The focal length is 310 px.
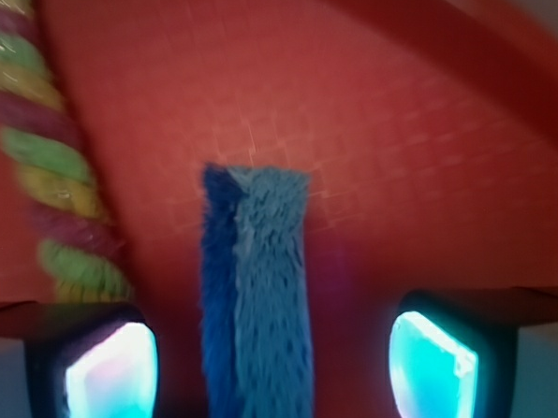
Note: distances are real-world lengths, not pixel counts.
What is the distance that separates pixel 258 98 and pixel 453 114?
0.066 meters

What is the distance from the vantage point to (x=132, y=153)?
0.100m

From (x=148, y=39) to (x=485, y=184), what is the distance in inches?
4.90

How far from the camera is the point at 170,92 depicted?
0.101 metres

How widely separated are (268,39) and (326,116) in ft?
0.108

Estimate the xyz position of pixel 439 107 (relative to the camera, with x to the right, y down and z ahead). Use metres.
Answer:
(0.054, -0.034, 0.105)

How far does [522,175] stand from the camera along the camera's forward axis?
0.105 m

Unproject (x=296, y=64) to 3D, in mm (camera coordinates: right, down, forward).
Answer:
(6, -49, 105)

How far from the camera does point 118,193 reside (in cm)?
9.9

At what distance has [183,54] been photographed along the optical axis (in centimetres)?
10.2

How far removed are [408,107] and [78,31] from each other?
117mm

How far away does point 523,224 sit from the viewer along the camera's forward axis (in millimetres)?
104

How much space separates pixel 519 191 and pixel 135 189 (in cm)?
13.0

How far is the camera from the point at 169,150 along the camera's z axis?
101 mm

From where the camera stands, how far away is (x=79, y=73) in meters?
0.099

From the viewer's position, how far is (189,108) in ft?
0.334

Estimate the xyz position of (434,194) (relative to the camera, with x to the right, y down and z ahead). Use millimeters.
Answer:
(51, -5, 103)
